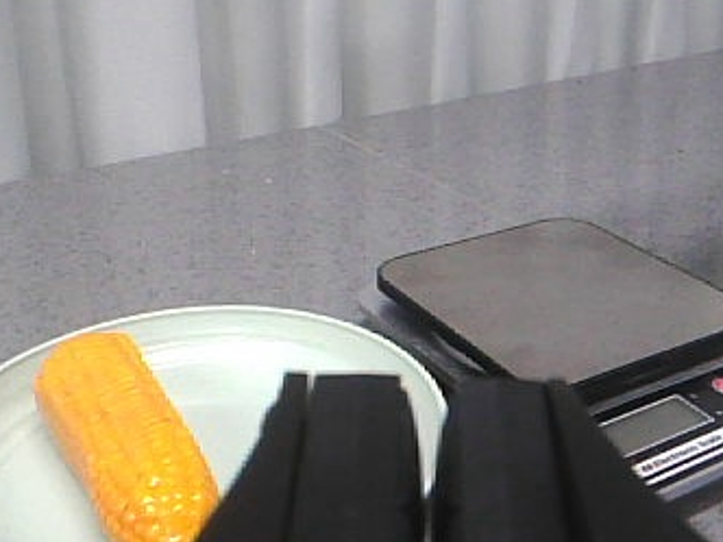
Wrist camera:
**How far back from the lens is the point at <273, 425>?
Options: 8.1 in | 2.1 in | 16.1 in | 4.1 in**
4.1 in

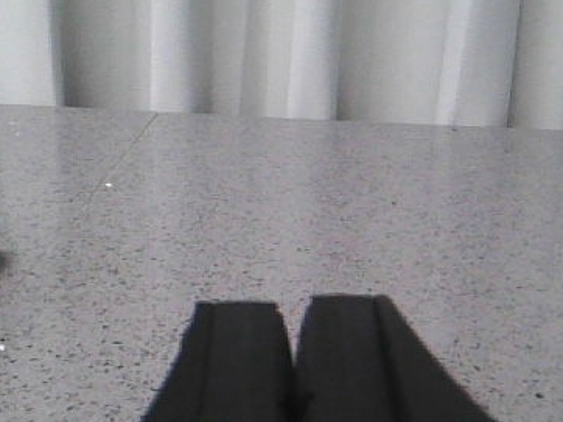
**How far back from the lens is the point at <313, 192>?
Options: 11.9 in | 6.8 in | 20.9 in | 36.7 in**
20.9 in

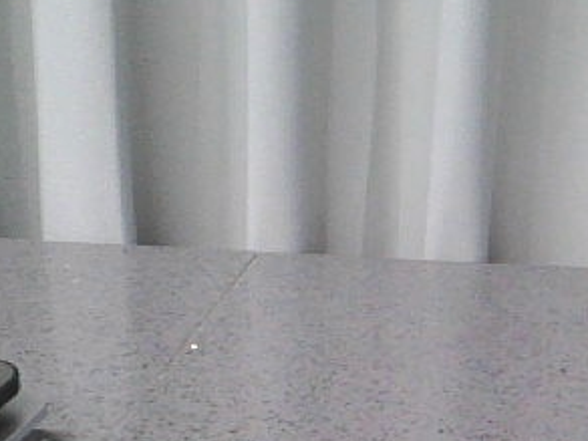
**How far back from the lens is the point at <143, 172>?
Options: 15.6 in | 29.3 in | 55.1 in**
29.3 in

